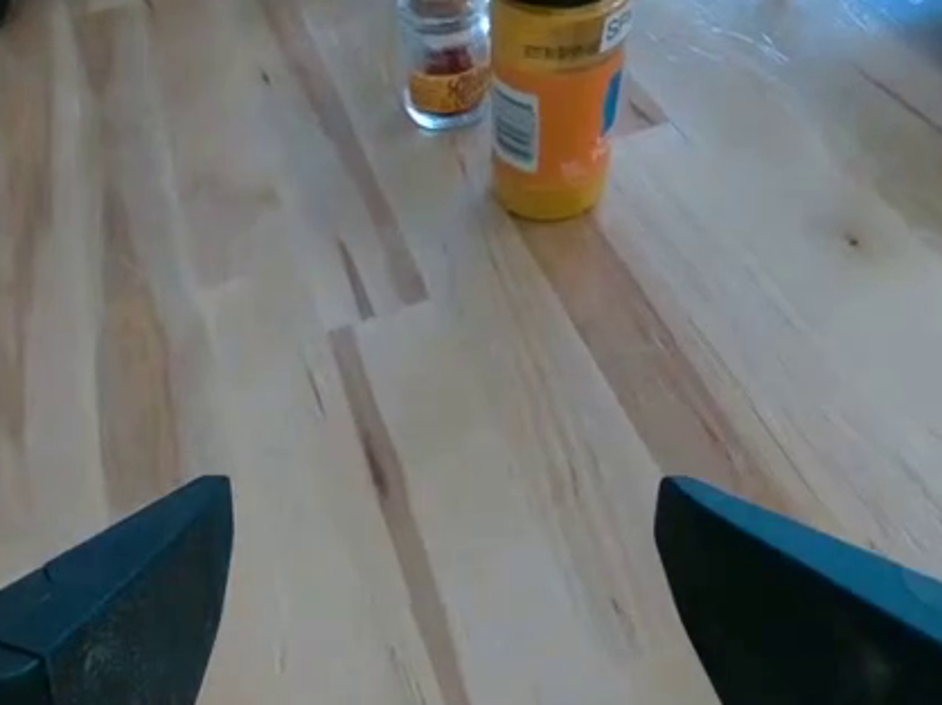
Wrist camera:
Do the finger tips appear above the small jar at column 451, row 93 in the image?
No.

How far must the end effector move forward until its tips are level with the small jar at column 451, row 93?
It's 0.254 metres.

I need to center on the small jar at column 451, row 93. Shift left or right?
Pretty sure it's right.

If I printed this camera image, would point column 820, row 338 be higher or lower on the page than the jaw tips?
Point column 820, row 338 is higher in the camera image.

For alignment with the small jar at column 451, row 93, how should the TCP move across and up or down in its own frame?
The gripper should go 0.021 metres to the right and 0.064 metres up.

